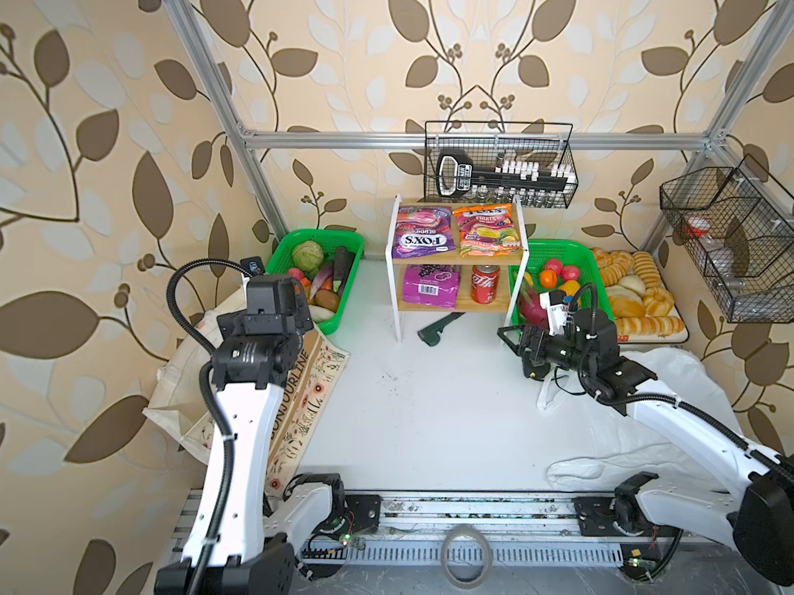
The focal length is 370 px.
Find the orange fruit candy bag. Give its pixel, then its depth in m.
(483, 233), 0.770 m
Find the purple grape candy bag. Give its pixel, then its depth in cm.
(432, 285), 85.5 cm
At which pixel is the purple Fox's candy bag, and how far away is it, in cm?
(415, 234), 77.8 cm
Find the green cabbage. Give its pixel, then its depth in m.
(308, 256), 1.122 m
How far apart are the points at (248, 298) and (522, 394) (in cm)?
68.1
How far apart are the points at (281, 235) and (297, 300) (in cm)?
60.7
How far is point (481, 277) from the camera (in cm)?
82.4
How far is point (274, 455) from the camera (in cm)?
75.8
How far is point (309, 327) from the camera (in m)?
0.66
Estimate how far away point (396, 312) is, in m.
0.90
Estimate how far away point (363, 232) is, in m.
1.18
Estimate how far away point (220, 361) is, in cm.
43.7
